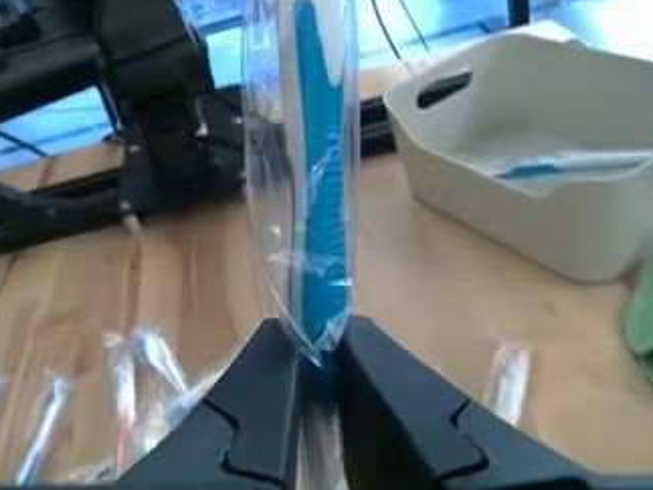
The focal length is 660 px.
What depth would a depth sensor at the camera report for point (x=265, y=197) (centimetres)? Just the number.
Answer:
10.6
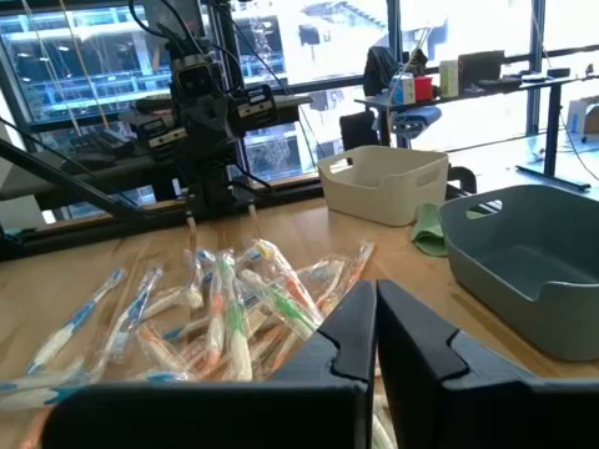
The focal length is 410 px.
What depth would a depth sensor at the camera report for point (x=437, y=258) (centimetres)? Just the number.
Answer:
48.1
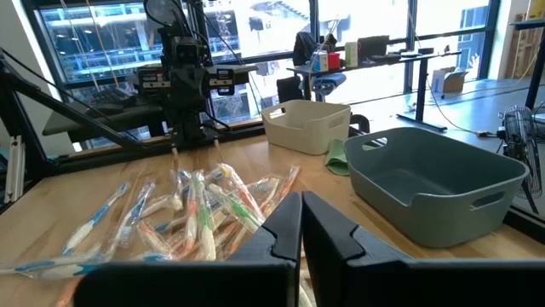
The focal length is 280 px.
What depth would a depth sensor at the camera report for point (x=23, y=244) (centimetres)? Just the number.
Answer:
40.7
